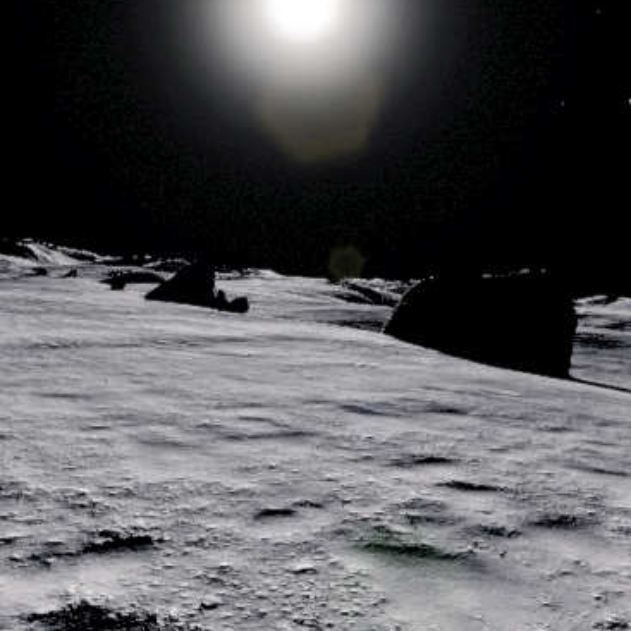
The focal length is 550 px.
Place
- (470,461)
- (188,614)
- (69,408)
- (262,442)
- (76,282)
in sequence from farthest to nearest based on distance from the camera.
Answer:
(76,282)
(69,408)
(262,442)
(470,461)
(188,614)

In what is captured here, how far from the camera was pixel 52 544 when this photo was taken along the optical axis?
4334 mm

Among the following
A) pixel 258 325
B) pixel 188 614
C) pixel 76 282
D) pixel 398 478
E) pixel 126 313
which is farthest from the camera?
pixel 76 282

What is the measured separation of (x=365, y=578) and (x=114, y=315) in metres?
30.8

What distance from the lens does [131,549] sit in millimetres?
4268

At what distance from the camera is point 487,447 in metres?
7.94

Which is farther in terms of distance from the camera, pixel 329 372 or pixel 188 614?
pixel 329 372

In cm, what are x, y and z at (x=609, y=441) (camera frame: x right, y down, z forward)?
(508, 219, 903)

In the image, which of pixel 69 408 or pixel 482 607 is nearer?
pixel 482 607

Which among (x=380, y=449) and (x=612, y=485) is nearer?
(x=612, y=485)

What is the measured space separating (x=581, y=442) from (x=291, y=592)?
6831 mm

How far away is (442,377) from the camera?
51.4 ft

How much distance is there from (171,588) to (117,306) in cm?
3828

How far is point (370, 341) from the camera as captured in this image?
28.1m

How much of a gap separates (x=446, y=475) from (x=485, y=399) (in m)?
6.53

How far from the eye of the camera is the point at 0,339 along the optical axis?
19.2m

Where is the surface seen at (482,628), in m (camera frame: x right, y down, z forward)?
(1.06, 1.99, 3.34)

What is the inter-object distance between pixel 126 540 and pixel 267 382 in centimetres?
853

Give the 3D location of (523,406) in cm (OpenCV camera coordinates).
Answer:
(472, 210, 1200)

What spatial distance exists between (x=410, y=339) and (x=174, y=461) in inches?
1129

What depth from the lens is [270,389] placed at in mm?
12044

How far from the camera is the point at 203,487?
5734mm

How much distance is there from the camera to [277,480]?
6042 millimetres
